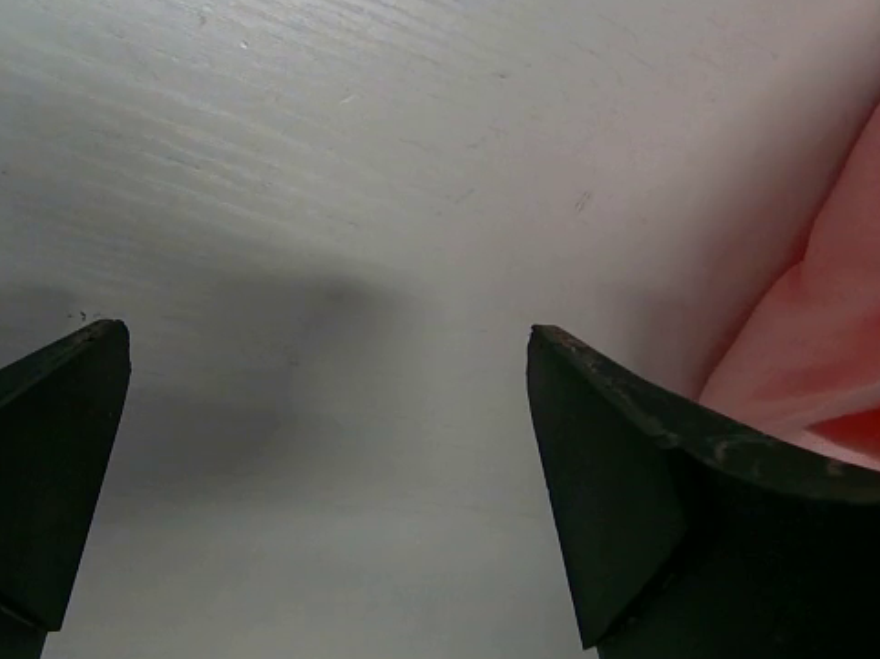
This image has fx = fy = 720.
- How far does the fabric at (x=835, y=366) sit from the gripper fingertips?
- 7.1 in
